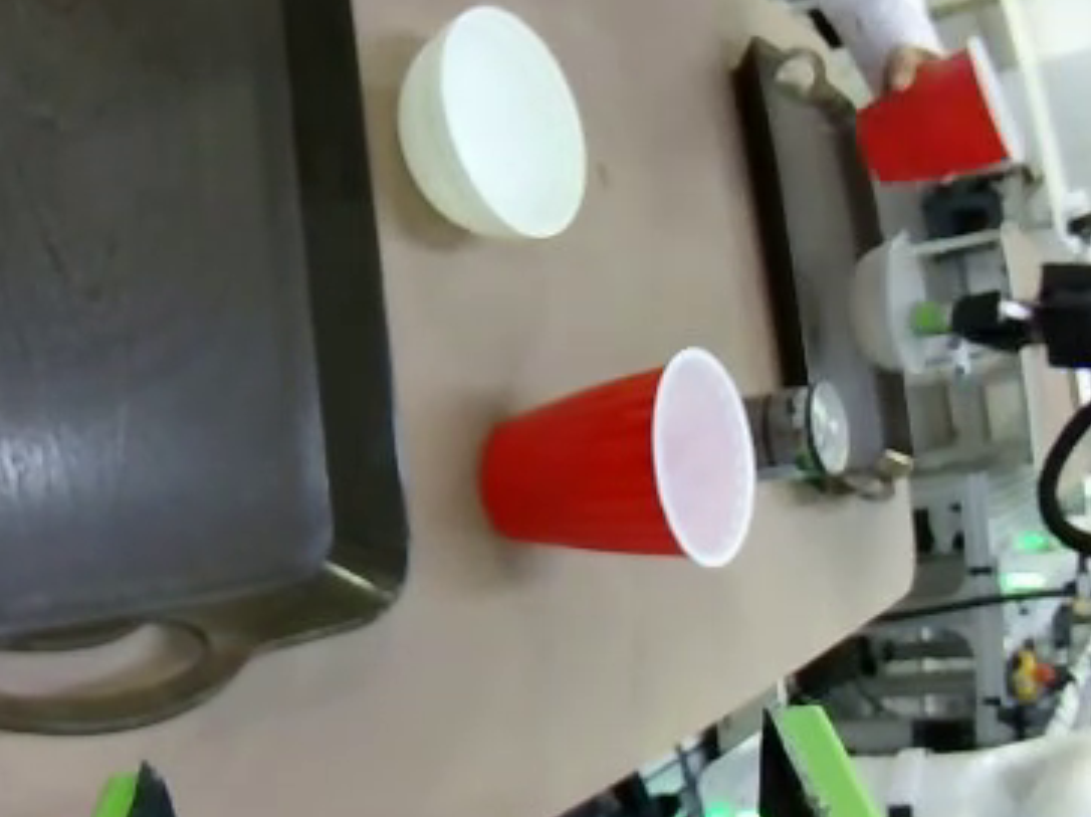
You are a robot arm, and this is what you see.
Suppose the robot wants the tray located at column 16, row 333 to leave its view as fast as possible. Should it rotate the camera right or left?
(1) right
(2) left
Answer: (1)
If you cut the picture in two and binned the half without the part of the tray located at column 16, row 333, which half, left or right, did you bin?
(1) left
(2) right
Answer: (2)
